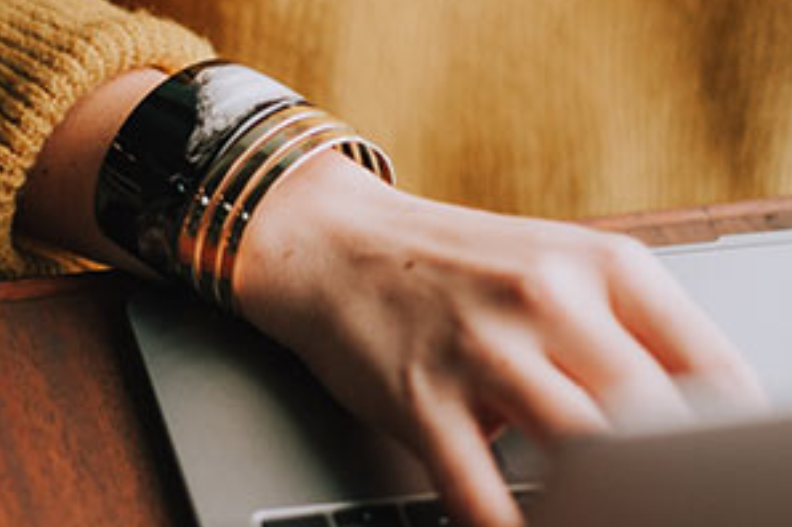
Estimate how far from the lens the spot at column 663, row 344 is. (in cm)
54.4 centimetres.
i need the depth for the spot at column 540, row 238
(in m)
0.574 metres.
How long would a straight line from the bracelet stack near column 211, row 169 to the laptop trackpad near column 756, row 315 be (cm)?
16.5 centimetres.
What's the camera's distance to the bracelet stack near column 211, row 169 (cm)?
60.6 centimetres.
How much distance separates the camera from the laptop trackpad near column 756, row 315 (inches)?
24.4 inches.
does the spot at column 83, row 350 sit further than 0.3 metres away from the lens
Yes.
